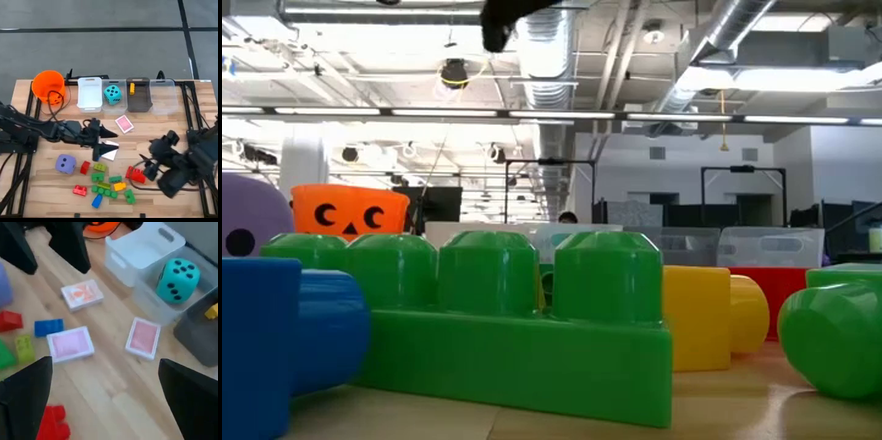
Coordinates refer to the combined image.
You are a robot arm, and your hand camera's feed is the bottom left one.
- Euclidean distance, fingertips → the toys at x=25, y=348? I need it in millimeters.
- Close to 337 millimeters.
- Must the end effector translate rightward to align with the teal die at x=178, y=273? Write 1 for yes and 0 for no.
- 1
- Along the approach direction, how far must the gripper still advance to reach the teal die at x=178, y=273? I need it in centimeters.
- About 38.4 centimeters, forward only.
